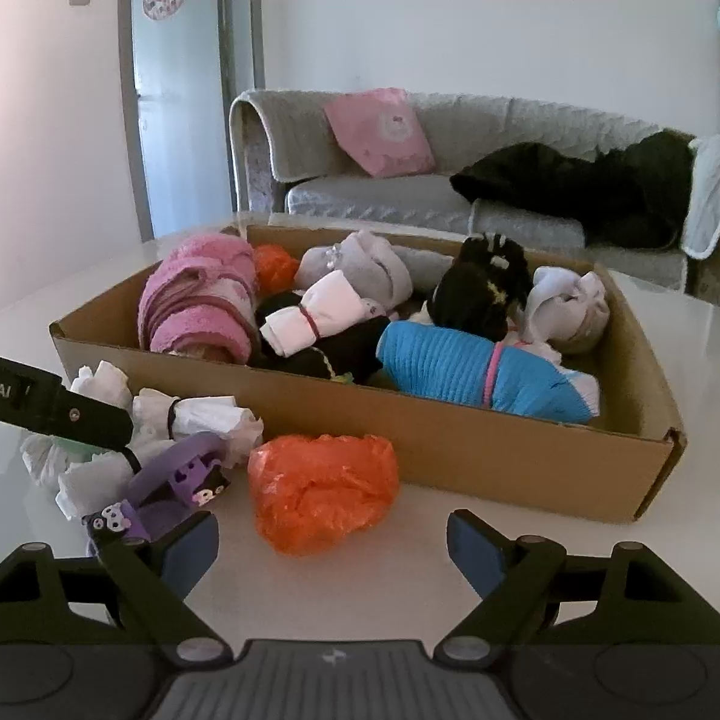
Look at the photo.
Question: Can the hand, opened 20 millimetres, get around the orange bag @ [317, 491]? (yes/no)
Answer: no

Question: Between the box @ [603, 471] and the orange bag @ [317, 491], what's the distance? [mm]
Answer: about 105 millimetres

